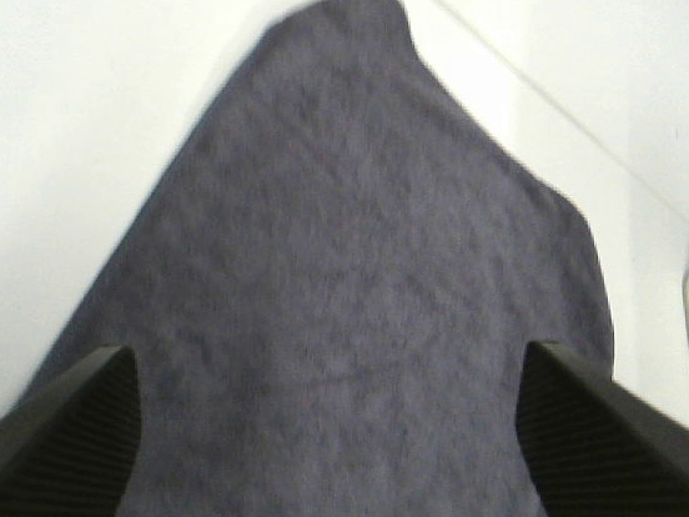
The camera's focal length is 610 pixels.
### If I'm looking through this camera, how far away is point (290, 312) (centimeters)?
It's about 31.5 cm away.

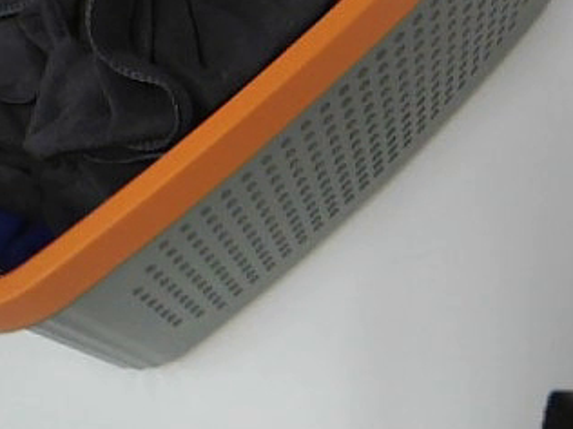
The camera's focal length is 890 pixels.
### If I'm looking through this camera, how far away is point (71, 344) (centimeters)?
It's about 39.1 cm away.

